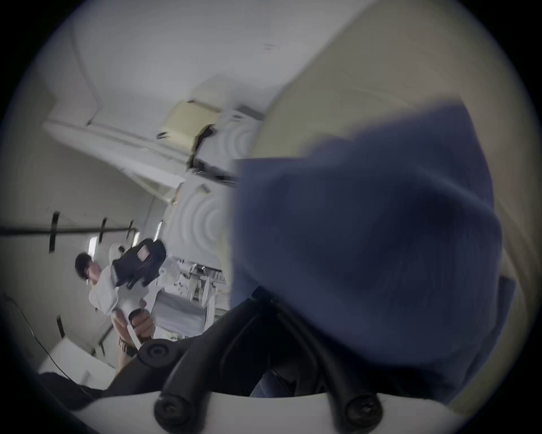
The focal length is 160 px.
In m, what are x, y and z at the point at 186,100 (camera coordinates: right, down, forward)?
(-0.859, -1.187, 1.202)

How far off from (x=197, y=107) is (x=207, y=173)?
2.430 ft

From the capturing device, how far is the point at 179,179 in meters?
1.841

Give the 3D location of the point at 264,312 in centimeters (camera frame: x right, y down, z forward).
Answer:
(-0.4, 5.2, 7.9)

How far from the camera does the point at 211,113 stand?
1.229m

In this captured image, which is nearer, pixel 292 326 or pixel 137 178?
pixel 292 326

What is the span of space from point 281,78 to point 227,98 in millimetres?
562

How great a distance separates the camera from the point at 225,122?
1076 millimetres

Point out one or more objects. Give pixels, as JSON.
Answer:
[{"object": "blue fabric", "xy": [367, 250]}]

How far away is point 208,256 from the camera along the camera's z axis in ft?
3.271

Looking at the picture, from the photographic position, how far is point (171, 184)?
6.995 feet

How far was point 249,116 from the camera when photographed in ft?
3.773

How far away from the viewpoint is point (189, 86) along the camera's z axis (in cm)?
102.3

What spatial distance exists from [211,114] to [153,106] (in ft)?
3.155

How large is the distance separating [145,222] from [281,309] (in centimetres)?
421.3

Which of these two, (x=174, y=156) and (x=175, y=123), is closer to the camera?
(x=175, y=123)

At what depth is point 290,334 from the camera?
0.069 m

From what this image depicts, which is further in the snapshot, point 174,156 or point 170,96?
point 174,156
